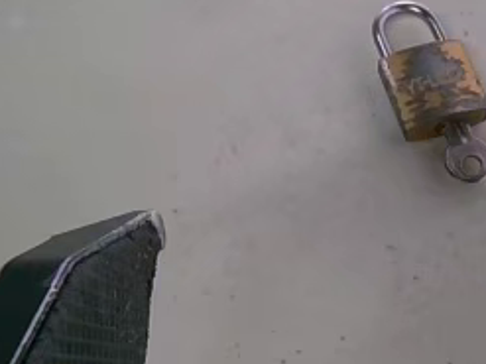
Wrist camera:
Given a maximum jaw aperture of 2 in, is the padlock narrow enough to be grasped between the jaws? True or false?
True.
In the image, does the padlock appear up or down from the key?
Up.
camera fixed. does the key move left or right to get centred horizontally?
Left.
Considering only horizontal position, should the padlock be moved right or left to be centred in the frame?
Left.
